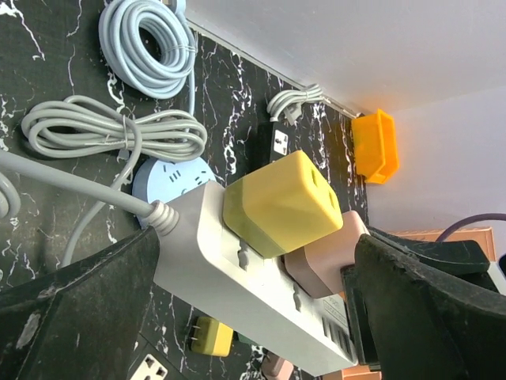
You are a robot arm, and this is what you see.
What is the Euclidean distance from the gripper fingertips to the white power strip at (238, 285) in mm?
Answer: Roughly 24 mm.
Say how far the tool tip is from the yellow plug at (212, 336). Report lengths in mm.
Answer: Roughly 305 mm.
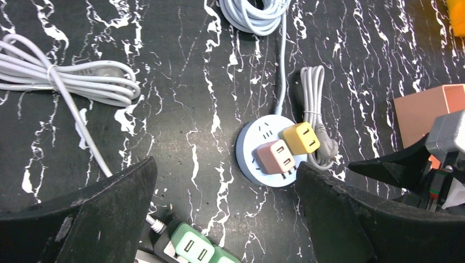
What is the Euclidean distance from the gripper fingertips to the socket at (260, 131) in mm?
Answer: Roughly 206 mm.
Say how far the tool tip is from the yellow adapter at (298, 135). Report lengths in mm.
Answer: Roughly 193 mm.
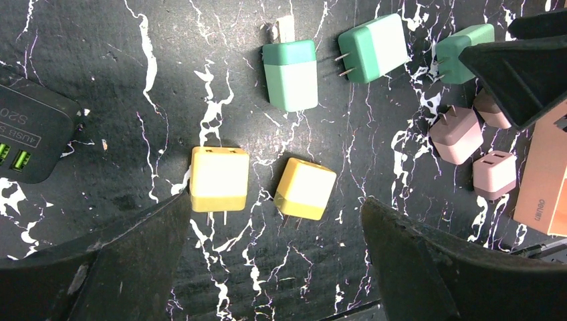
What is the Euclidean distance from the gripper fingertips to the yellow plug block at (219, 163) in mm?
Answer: Roughly 73 mm.
